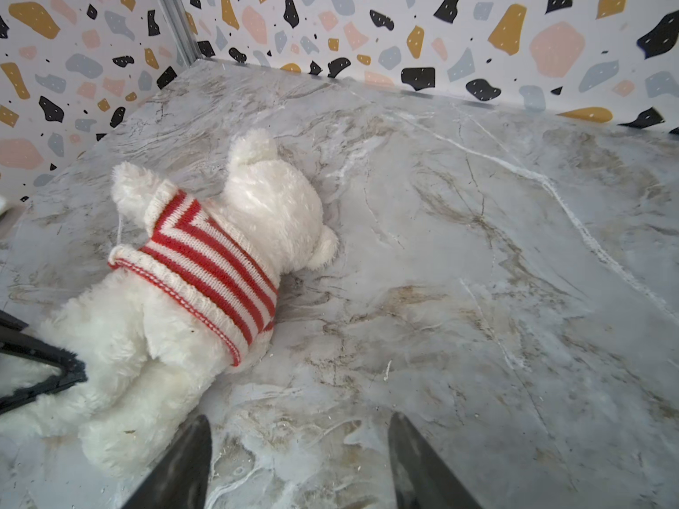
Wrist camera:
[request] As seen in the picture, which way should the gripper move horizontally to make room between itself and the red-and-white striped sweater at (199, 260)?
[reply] Right.
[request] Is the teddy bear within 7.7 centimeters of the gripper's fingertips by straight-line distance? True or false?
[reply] False.
